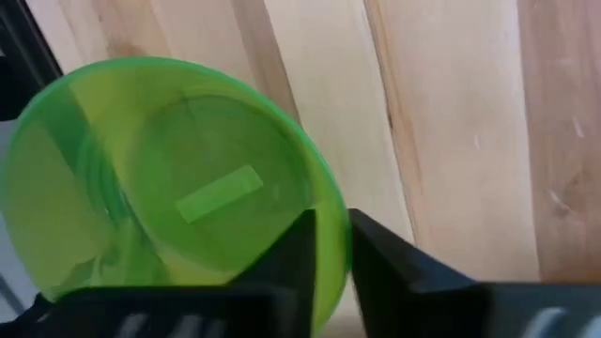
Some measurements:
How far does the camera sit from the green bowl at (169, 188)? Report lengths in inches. Close to 5.5 in.
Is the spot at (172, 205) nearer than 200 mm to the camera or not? Yep.
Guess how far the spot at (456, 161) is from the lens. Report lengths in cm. The depth is 13.3 cm.
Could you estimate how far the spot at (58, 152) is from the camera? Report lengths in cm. About 11.7 cm.
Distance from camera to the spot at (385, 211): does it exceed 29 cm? Nope.
